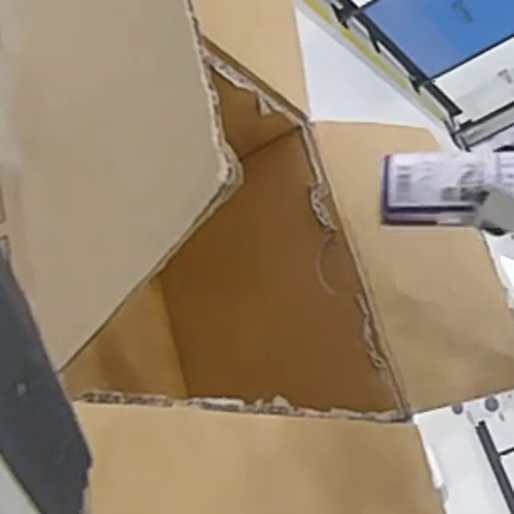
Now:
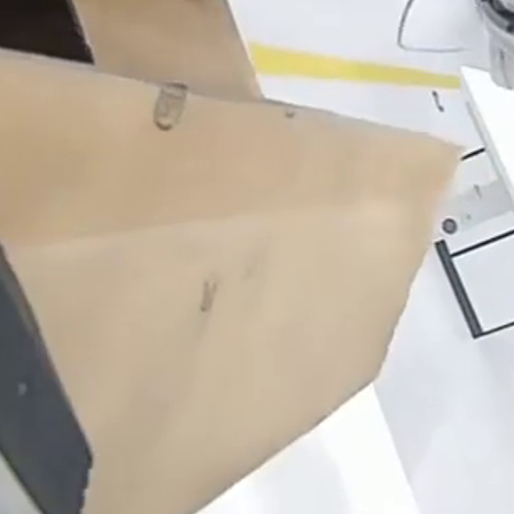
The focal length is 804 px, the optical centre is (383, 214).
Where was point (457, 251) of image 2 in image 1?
[505, 450]
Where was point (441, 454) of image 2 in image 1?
out of view
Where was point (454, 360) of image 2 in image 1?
out of view
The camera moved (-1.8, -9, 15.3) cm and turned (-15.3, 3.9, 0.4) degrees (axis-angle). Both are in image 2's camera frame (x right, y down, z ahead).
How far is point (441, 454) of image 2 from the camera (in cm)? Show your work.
Same point in image 1: out of view, so can't triangulate
Depth by eye ~ 260.2 cm
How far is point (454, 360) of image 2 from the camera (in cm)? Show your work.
Same point in image 1: out of view, so can't triangulate
Depth by eye ~ 303.0 cm
